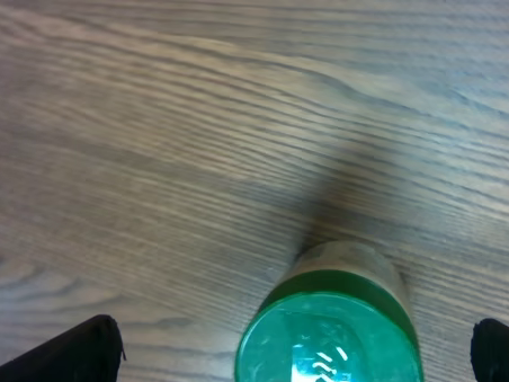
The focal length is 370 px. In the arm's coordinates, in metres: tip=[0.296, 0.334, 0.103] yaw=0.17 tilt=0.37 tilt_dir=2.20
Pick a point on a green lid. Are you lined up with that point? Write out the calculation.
Green lid: at (328, 355)
Going straight down, the gripper lands at: (309, 304)
Offset right in the picture ≈ 0.007 m
Offset up in the picture ≈ -0.015 m
Picture right, in the arm's axes = (cos(yaw), sin(yaw)) = (cos(0.17), sin(0.17)) = (0.986, 0.169)
Picture up, in the arm's axes = (-sin(yaw), cos(yaw)) = (-0.169, 0.986)
Move = offset right × picture right + offset up × picture up = 0.007 × (0.986, 0.169) + (-0.015) × (-0.169, 0.986) = (0.009, -0.014) m
Target = tip + move = (0.296, 0.334) + (0.009, -0.014) = (0.305, 0.320) m
Length of the move = √(0.009² + (-0.014)²) = 0.017 m
Lined up (within 0.02 m)? 0.017 < 0.02, so yes
